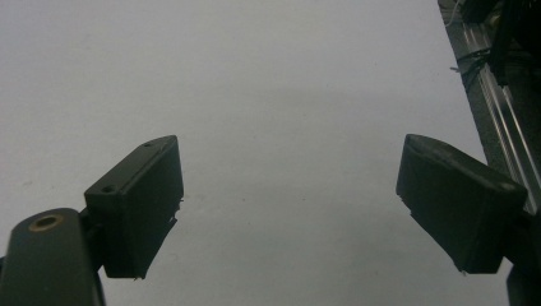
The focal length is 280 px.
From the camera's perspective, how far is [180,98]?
0.17 m

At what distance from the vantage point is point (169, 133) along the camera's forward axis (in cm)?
15.9

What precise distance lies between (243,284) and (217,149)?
70 millimetres

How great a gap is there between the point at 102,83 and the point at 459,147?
0.22 m

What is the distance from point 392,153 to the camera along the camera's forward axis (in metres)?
0.15

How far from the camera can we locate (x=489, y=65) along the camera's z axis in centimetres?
92.5

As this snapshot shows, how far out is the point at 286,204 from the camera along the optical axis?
136mm

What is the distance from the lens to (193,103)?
168 millimetres

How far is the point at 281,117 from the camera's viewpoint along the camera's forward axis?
161 millimetres

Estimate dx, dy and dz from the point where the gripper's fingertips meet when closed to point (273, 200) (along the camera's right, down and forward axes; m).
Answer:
(-0.007, 0.015, 0.025)

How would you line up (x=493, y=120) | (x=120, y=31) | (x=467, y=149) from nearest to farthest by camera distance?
(x=467, y=149) < (x=120, y=31) < (x=493, y=120)

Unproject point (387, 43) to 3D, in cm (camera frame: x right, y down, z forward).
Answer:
(8.1, -7.5, 18.8)

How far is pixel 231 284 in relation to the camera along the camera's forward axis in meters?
0.12

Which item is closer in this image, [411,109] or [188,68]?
[411,109]

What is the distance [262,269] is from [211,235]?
0.094ft

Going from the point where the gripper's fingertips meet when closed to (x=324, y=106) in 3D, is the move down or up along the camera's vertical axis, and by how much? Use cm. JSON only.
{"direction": "up", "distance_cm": 3.6}

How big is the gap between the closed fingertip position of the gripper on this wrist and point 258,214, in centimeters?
3.4

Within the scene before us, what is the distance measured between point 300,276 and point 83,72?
187 millimetres

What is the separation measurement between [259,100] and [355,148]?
63mm

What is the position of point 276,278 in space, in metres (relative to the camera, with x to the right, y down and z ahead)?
(0.003, 0.054, 0.120)

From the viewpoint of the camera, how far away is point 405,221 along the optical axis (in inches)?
5.14

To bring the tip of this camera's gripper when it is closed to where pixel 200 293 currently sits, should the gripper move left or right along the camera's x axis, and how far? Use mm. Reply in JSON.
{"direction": "left", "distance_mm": 38}

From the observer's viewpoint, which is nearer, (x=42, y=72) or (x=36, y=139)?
(x=36, y=139)

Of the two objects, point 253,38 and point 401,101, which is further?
point 253,38

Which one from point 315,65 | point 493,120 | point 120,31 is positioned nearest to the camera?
point 315,65

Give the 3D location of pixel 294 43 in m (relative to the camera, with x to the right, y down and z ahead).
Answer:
(0.017, -0.076, 0.191)

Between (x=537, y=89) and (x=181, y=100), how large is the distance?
4.045ft
